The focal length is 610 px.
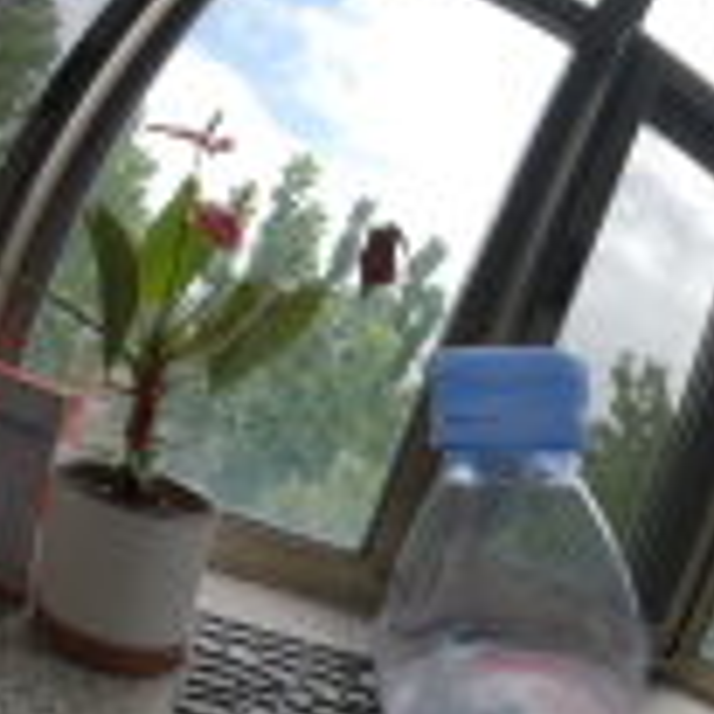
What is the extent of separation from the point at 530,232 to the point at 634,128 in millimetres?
275

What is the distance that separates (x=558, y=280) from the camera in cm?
87.1

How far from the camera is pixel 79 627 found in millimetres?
444

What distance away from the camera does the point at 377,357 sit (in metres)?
0.943

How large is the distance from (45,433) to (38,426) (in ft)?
0.034

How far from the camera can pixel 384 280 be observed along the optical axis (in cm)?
57.2

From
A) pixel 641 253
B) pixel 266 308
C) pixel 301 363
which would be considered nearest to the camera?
pixel 266 308

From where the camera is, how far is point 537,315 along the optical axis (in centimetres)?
86.6

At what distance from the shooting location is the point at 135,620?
1.508 ft

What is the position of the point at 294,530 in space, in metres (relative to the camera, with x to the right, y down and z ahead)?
(-0.102, 0.261, 0.914)

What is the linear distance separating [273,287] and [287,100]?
1.464 ft

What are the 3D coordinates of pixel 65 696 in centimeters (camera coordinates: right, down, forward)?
(-24.9, 24.0, 38.3)

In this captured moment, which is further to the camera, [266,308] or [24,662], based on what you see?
[266,308]

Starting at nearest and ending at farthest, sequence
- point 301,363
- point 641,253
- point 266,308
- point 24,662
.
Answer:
point 24,662 < point 266,308 < point 301,363 < point 641,253

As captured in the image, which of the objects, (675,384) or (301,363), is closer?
(301,363)

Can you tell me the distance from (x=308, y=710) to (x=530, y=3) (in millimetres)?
1176

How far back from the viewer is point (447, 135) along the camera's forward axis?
96.6 cm

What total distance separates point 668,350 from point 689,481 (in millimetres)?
258

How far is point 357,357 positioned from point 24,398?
1.742 ft

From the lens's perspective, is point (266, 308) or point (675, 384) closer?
point (266, 308)

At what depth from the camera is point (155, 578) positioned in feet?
1.544

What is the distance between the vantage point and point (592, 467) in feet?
3.215

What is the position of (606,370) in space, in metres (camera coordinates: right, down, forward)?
(0.426, 0.013, 0.988)
